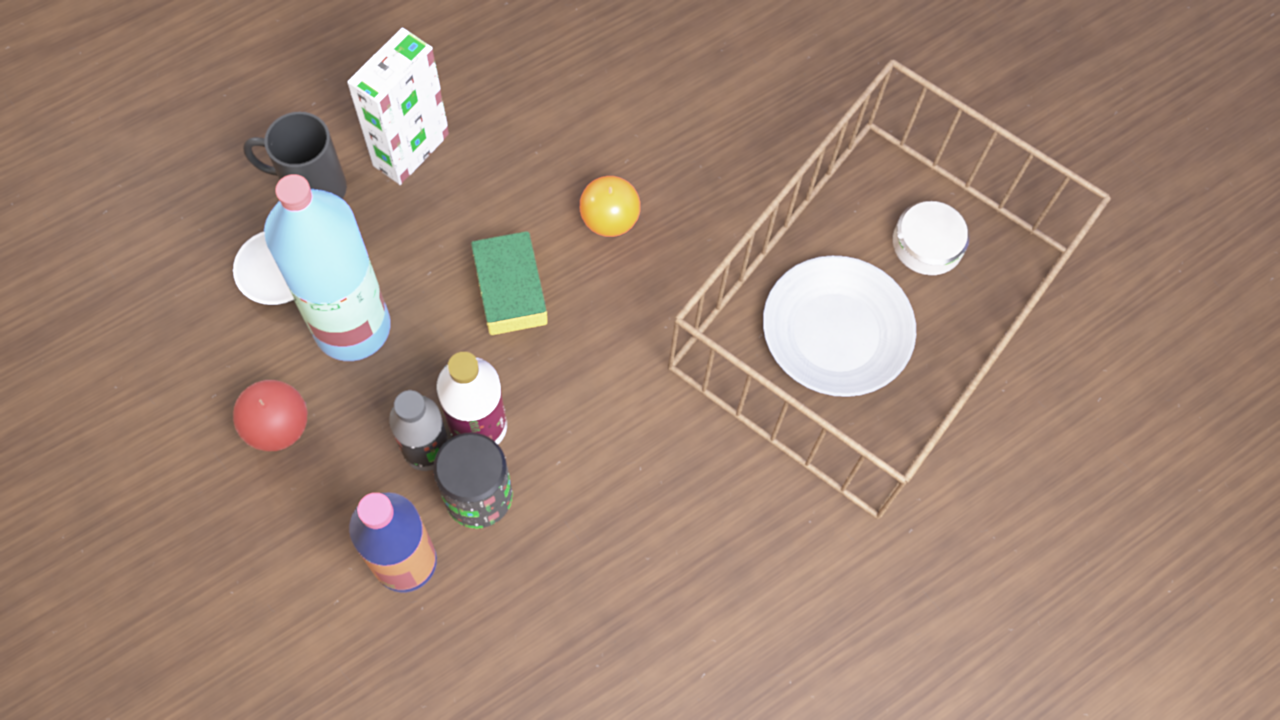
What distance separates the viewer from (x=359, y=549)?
1225mm

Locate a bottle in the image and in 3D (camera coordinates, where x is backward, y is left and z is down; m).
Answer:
(472, 397), at (-1.291, 0.169, 0.038)

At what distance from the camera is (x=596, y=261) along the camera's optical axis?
4.961 ft

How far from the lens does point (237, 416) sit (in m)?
1.363

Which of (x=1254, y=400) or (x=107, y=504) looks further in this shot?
(x=1254, y=400)

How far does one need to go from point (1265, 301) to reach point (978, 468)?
0.421 meters

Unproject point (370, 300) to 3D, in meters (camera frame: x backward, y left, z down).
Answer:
(-1.366, 0.287, -0.063)

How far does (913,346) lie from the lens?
145.7 centimetres

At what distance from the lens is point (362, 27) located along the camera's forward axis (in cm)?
162.6

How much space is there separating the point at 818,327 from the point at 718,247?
15.4cm

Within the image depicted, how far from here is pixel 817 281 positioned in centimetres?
149.9

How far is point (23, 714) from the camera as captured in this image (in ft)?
4.256

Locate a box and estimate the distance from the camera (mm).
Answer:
(400,105), 1426 mm

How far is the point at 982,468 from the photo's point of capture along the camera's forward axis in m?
1.431

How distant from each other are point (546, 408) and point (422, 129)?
36.4 centimetres

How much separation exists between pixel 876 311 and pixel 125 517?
0.866 meters

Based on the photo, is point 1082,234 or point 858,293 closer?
point 1082,234

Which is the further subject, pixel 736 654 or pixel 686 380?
pixel 686 380

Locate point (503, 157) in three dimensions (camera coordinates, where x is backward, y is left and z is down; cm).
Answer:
(-156.1, 16.6, -24.7)
